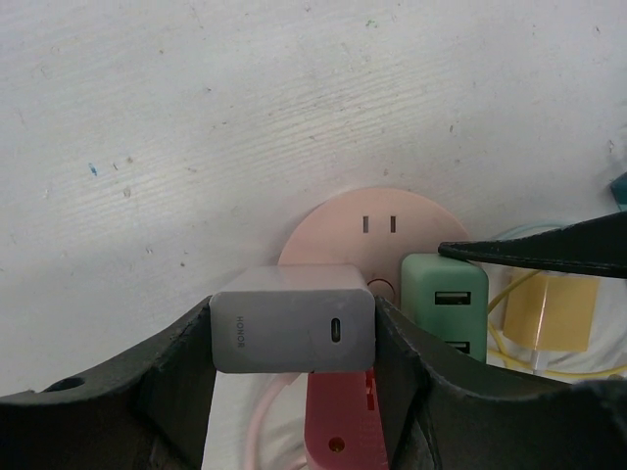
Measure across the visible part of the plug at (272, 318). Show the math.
Physical size ≈ 5.2 cm
Edge pixels: (211, 320), (373, 317)
Apparent size = √((373 − 211)² + (320 − 317)²) = 162 px
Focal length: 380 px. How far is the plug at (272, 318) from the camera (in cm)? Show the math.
Distance from the camera = focal length × physical size ÷ apparent size = 380 × 5.2 ÷ 162 = 12.2 cm
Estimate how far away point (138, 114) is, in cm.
18.6
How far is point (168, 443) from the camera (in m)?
0.085
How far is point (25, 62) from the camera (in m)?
0.176
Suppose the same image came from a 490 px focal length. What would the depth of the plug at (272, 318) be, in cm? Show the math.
Distance from the camera = focal length × physical size ÷ apparent size = 490 × 5.2 ÷ 162 = 15.7 cm
